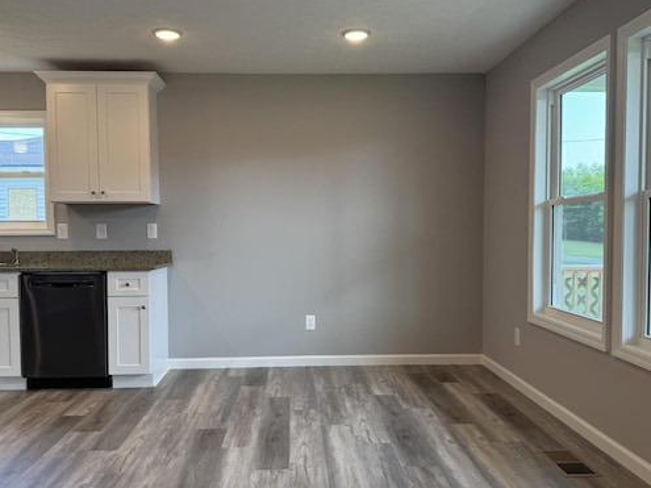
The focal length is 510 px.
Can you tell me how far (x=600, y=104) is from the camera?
9.40ft

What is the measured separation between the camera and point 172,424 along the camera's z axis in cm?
297

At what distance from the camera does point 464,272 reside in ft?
14.2

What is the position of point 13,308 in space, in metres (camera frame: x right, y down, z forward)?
(-2.20, 0.46, 3.57)

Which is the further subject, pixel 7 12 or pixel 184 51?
pixel 184 51

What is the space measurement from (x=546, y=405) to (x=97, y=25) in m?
3.61

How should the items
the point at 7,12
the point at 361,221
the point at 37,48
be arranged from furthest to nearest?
the point at 361,221 > the point at 37,48 > the point at 7,12

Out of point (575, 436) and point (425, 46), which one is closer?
point (575, 436)

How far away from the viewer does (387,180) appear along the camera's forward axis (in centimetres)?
430

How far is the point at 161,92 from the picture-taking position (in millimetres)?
4163

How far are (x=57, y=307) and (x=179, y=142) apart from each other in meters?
1.57

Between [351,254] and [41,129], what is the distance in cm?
274

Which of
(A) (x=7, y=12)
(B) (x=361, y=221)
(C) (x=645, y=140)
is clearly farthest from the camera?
(B) (x=361, y=221)

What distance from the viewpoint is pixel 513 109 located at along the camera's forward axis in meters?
3.77

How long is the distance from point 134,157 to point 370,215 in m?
1.90

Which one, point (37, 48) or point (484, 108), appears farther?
point (484, 108)

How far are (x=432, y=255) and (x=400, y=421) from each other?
1.67 metres

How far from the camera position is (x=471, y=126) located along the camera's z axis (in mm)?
4326

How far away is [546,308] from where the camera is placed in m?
3.37

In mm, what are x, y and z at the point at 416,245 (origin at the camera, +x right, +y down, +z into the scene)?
(756, 13, 4320)

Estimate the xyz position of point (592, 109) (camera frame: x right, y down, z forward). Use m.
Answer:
(1.50, -0.75, 2.95)

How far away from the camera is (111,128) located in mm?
3842

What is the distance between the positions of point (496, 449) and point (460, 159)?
8.05ft
